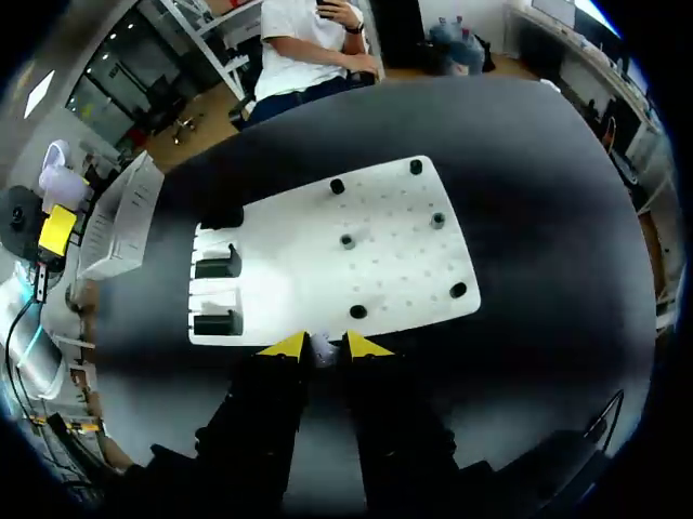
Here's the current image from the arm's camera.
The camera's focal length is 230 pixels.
The depth at the stands seen at (218, 267) is 206 mm.
The camera sees the surface at (289, 208) at a depth of 233 mm.
By my estimate, the surface at (353, 440) is 145 mm from the camera.
